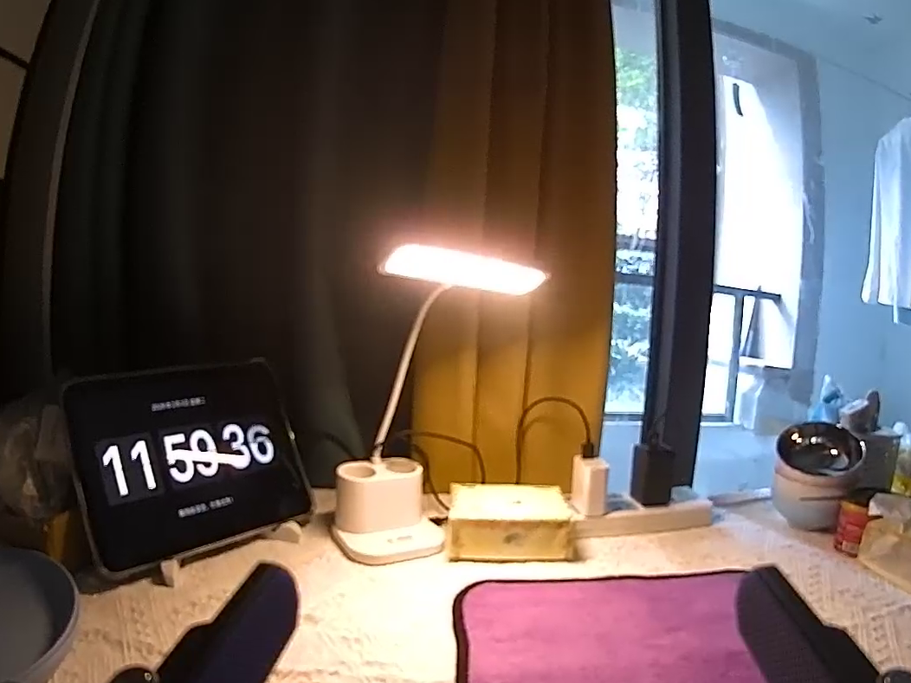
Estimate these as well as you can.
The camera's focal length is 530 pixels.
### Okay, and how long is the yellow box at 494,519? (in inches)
4.7 inches

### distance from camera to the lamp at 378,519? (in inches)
20.4 inches

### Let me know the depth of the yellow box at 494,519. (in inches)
19.4 inches

